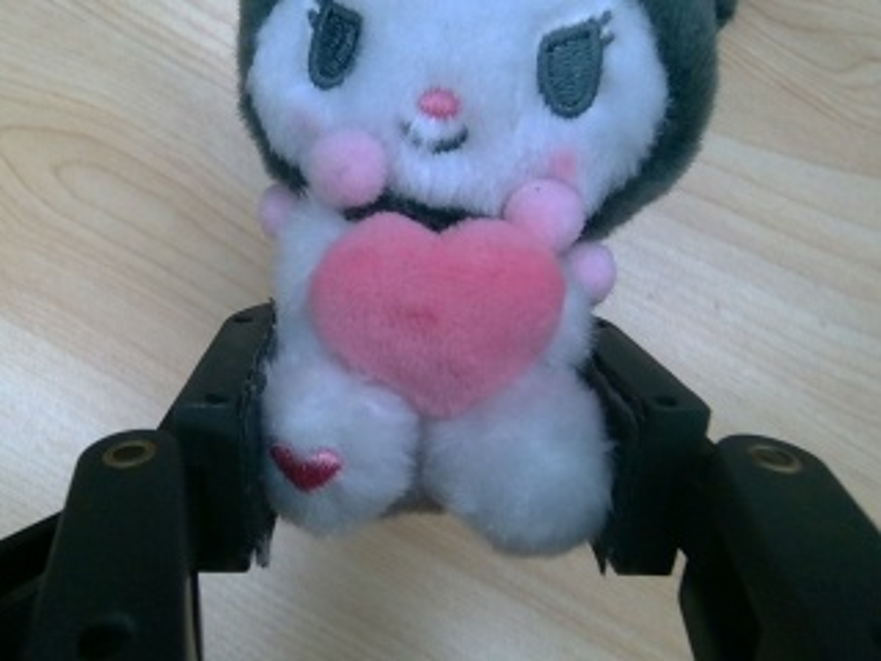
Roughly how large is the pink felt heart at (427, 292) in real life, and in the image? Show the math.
Physical size ≈ 2.5 cm
Edge pixels: (343, 238), (533, 360)
Size in pixels = √((533 - 343)² + (360 - 238)²) = 226 px
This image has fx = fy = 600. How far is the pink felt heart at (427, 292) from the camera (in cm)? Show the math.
Distance = focal length · physical size / size in pixels = 600 · 2.5 / 226 = 6.6 cm
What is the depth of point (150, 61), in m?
0.184
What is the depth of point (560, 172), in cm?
6.6
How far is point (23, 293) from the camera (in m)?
0.177
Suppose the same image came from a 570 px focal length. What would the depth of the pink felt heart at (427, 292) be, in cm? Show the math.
Distance = focal length · physical size / size in pixels = 570 · 2.5 / 226 = 6.3 cm
